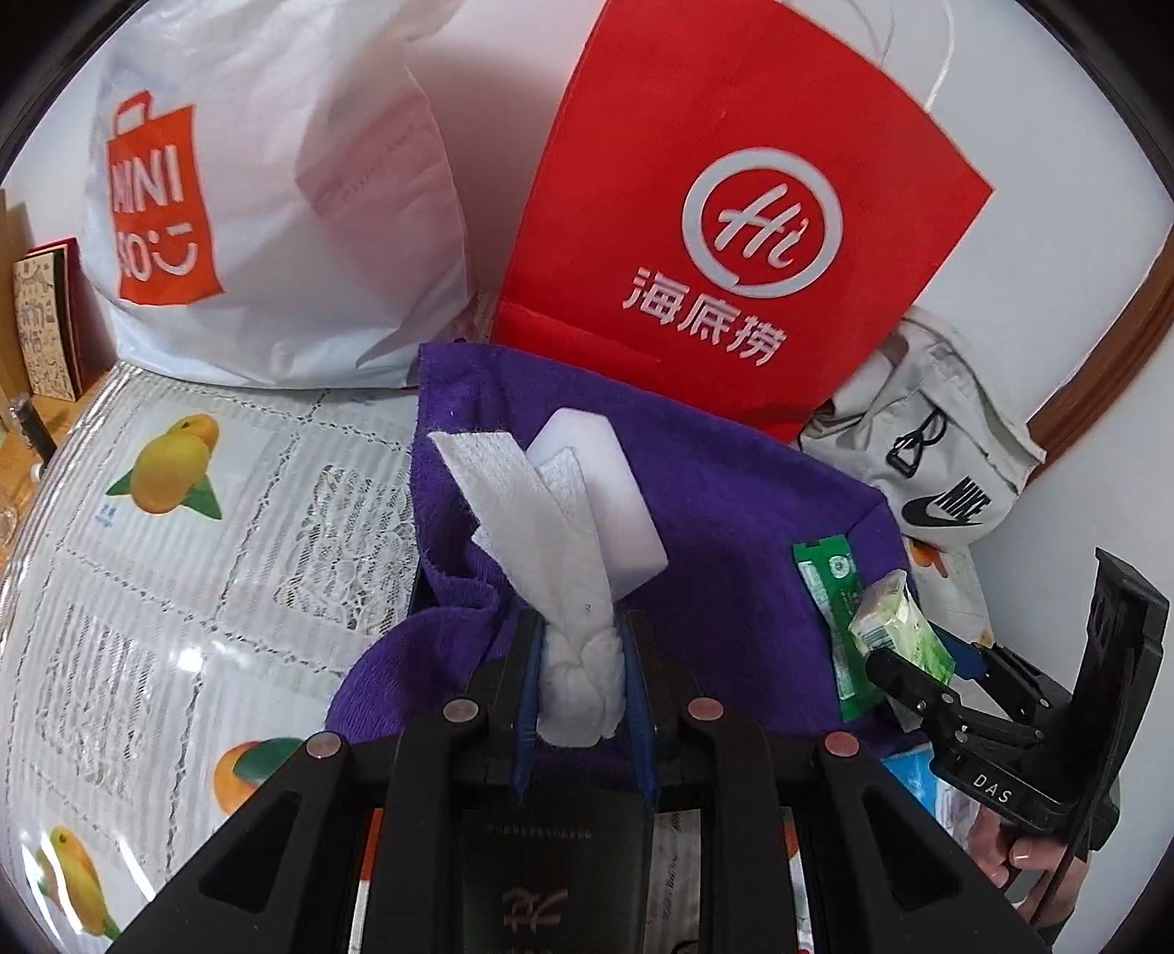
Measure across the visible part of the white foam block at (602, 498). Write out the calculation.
Real size ≈ 8.2 cm
Endpoints: (552, 415), (651, 577)
Apparent size = √((651 - 552)² + (577 - 415)²) = 190 px
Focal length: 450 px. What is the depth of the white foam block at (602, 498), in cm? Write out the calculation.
Distance from the camera = focal length × real size / apparent size = 450 × 8.2 / 190 = 19.4 cm
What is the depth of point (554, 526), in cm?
13.1
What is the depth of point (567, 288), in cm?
22.6
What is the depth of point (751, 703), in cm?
21.1
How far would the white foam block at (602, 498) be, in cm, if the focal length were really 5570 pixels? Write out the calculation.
Distance from the camera = focal length × real size / apparent size = 5570 × 8.2 / 190 = 240.4 cm
